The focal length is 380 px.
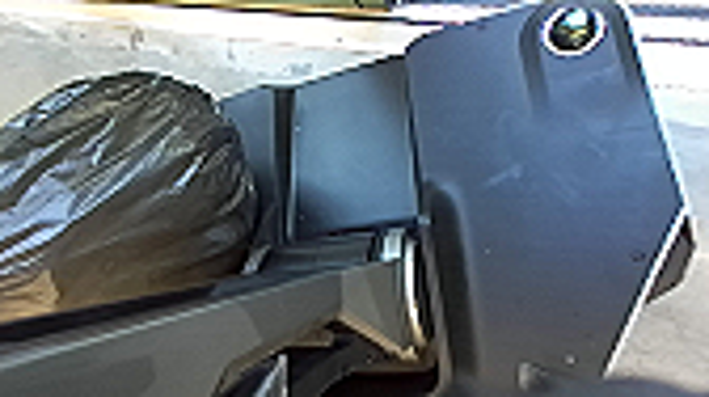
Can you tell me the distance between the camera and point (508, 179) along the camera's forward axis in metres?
0.396

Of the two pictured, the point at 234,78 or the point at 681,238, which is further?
the point at 234,78

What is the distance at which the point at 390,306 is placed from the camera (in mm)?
312

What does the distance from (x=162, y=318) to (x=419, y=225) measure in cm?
28.5

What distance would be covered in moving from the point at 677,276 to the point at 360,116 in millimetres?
390

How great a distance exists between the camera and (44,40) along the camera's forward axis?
3.732 ft

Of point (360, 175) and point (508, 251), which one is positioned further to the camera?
point (360, 175)

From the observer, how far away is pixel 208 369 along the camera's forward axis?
0.143 m

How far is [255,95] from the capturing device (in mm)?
557

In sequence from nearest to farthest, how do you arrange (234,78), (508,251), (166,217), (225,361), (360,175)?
(225,361)
(166,217)
(508,251)
(360,175)
(234,78)

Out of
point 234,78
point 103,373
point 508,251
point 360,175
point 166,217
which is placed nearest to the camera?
point 103,373

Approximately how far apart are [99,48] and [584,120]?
3.978 ft

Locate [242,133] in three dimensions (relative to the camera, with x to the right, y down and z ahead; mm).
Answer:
(-158, -93, 545)

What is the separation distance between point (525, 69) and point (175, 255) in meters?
0.393

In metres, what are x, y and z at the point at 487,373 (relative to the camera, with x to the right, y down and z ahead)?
(0.129, 0.170, 0.368)

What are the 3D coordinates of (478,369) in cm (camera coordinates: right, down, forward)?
(12.2, 16.7, 37.0)

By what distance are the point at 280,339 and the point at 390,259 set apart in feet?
0.524

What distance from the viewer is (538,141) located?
1.291 feet

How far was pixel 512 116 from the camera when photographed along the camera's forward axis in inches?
15.96

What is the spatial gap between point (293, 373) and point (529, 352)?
243 millimetres

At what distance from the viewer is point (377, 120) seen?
0.501m

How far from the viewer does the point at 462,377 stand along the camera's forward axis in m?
0.373

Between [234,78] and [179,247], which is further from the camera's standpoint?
[234,78]
